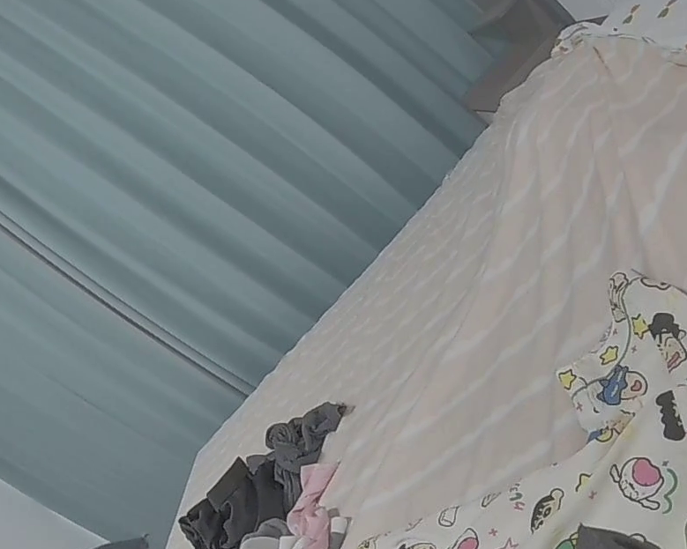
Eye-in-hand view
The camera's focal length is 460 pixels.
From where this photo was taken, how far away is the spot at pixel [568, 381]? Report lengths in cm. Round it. 41 cm.
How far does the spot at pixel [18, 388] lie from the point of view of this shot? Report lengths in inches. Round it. 73 in.
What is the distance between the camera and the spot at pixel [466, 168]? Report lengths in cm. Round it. 110 cm.
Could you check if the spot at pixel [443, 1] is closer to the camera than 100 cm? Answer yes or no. No.
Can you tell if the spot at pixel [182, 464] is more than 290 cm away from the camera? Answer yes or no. No.
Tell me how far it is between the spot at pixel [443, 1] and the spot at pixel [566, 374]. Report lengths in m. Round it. 1.39 m.
